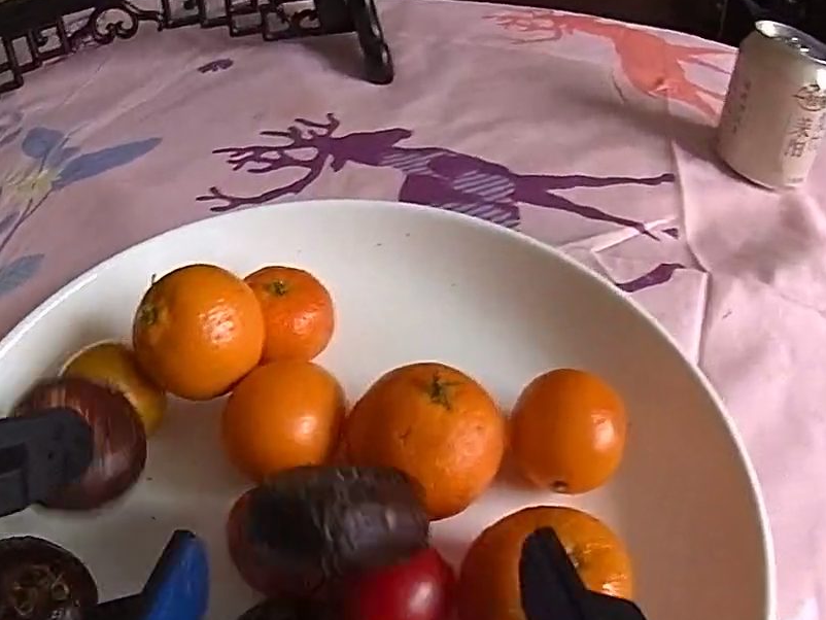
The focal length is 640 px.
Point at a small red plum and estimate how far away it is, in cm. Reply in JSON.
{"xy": [399, 600], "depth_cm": 14.3}
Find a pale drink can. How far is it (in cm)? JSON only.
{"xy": [785, 106], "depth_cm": 26.6}
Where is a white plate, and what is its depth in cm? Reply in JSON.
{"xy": [378, 214], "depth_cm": 23.6}
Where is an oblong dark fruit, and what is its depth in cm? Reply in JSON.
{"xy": [327, 544], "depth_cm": 12.9}
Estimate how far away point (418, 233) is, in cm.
23.4
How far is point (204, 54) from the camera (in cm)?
43.6
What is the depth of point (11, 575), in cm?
15.1
